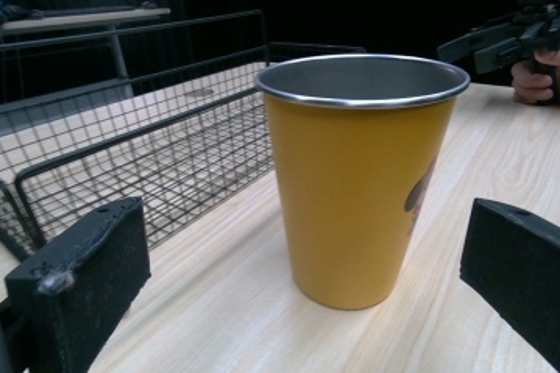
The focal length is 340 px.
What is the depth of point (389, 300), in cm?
17.9
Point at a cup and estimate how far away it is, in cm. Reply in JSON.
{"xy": [361, 106], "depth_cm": 10.6}
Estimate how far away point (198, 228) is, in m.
0.242
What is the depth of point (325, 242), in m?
0.149
